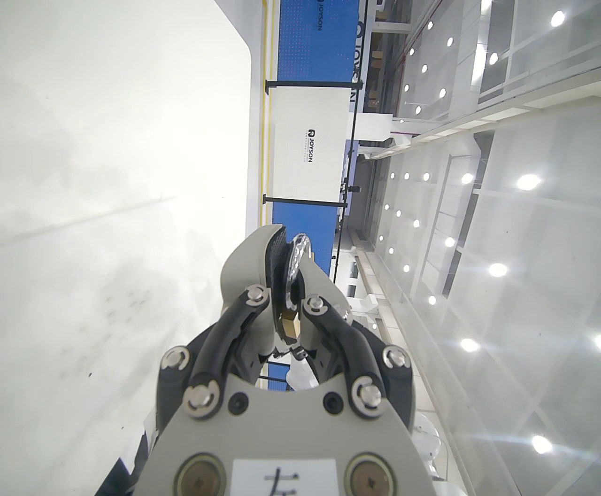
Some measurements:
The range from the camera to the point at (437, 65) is 4508 mm.
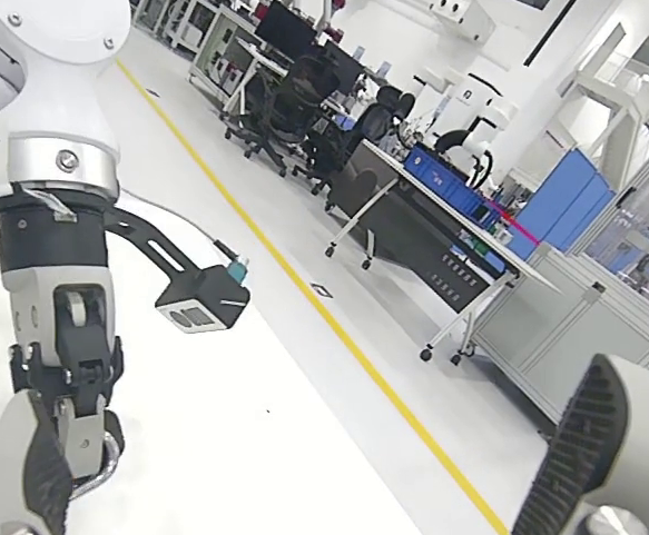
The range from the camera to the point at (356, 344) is 2862 mm.
